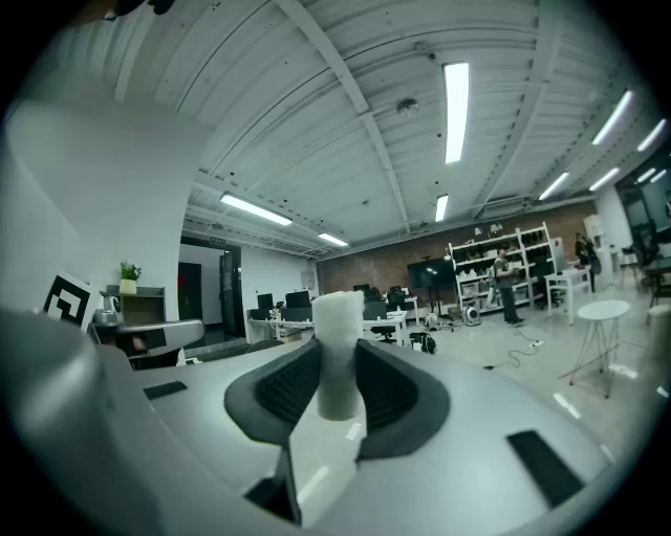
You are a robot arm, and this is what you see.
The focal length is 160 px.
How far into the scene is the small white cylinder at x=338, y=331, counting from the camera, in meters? 0.101 meters
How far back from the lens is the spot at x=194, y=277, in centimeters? 286.8 centimeters
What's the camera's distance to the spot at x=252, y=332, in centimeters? 326.4 centimeters
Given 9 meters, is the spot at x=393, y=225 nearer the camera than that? yes
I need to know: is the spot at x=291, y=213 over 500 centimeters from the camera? no
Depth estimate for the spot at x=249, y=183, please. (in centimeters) 189.8 centimeters
